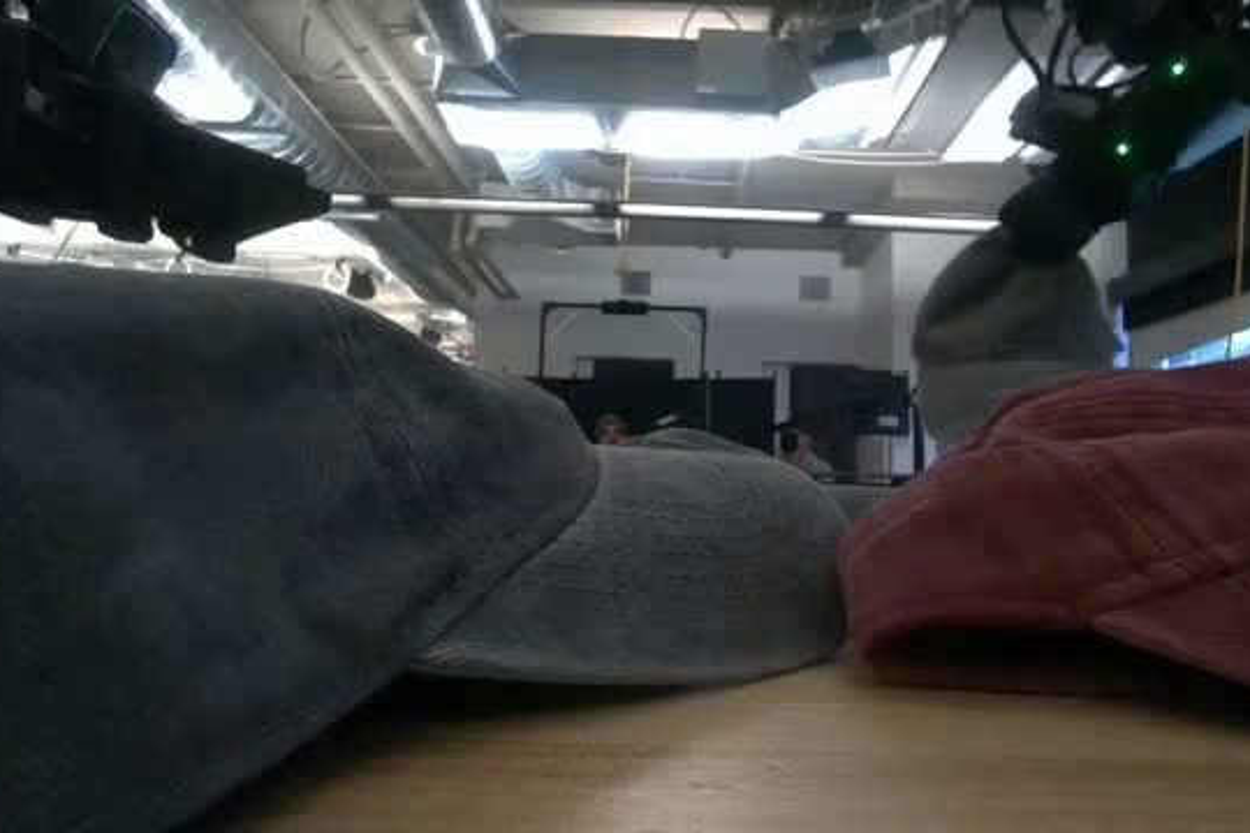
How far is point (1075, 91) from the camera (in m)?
0.576
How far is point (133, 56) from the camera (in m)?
0.374
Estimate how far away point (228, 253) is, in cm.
45.0
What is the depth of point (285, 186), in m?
0.362
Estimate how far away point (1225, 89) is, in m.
0.475
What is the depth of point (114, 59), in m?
0.364
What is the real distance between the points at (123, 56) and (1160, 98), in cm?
60.1
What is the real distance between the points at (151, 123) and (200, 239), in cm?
7.3
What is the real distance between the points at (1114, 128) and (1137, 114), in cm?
1.9
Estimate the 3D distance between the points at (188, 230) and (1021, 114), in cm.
55.0
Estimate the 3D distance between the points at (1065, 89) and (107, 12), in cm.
60.7
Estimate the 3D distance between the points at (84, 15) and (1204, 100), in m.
0.623
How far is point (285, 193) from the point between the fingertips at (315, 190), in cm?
2.4
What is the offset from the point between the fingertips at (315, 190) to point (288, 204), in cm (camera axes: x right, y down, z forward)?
-2.2, 0.3, 1.4
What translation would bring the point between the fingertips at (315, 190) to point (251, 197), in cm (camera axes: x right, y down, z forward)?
-1.7, 1.2, -2.8
